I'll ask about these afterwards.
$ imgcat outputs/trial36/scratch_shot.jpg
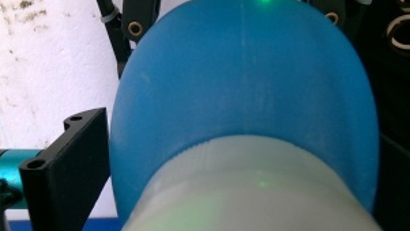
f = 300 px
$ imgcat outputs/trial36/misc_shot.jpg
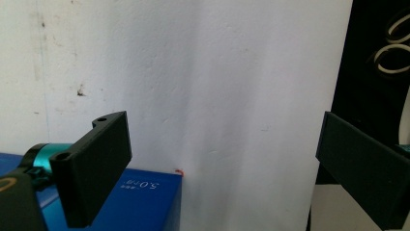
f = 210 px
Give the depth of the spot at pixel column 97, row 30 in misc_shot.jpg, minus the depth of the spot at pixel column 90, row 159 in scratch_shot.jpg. 0.105 m
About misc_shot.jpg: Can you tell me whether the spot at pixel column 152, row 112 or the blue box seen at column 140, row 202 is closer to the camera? the blue box seen at column 140, row 202
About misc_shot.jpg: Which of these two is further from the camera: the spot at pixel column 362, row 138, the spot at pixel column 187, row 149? the spot at pixel column 187, row 149
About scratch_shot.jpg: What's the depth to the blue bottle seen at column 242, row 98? approx. 0.077 m
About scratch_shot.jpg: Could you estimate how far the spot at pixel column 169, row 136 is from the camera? approx. 0.080 m
